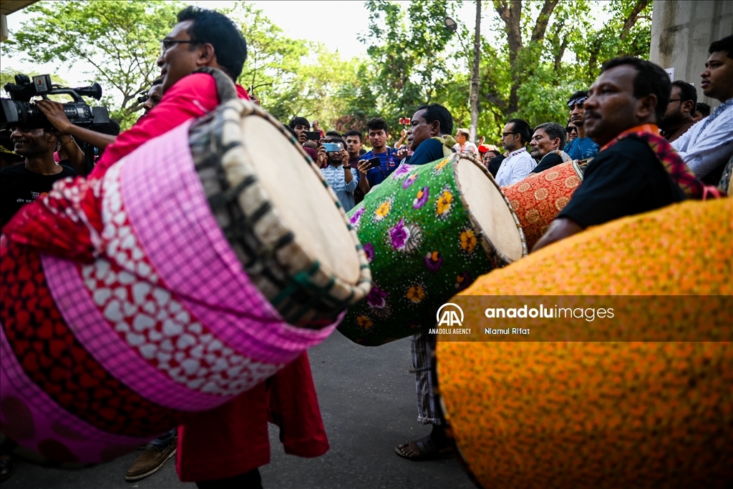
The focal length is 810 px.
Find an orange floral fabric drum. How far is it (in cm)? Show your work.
Position in the image: (543, 197)
Edges: (520, 222), (576, 160)
Apparent size = √((576 - 520)² + (222 - 160)²) = 84 px
Real size ≈ 36.6 cm
Depth = focal length × real size / apparent size = 810 × 36.6 / 84 = 352.9 cm
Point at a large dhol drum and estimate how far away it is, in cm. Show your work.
Position in the image: (428, 244)
Edges: (352, 339), (485, 169)
Apparent size = √((485 - 352)² + (339 - 169)²) = 216 px
Real size ≈ 83.2 cm
Depth = focal length × real size / apparent size = 810 × 83.2 / 216 = 312.0 cm
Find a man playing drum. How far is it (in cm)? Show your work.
Position in the image: (424, 344)
Edges: (424, 458), (432, 104)
Apparent size = √((432 - 424)² + (458 - 104)²) = 354 px
Real size ≈ 167.0 cm
Depth = focal length × real size / apparent size = 810 × 167.0 / 354 = 382.1 cm
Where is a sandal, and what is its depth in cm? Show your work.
Position in the image: (424, 450)
Edges: (394, 449), (454, 452)
Apparent size = √((454 - 394)² + (452 - 449)²) = 60 px
Real size ≈ 28.2 cm
Depth = focal length × real size / apparent size = 810 × 28.2 / 60 = 380.7 cm
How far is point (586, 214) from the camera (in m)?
2.52
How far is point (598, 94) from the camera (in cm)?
280.3
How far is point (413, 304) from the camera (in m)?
3.09
